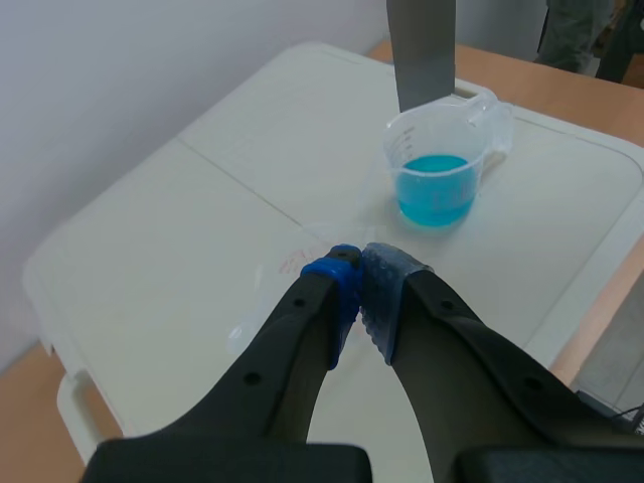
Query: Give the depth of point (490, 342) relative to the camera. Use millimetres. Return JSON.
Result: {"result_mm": 61}
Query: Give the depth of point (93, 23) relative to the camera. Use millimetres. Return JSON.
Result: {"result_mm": 559}
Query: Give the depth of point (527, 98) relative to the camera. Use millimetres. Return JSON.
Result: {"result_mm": 777}
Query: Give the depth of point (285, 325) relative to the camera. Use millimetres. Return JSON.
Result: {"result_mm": 68}
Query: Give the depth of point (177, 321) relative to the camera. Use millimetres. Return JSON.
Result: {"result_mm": 402}
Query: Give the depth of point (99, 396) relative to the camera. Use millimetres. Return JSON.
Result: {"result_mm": 381}
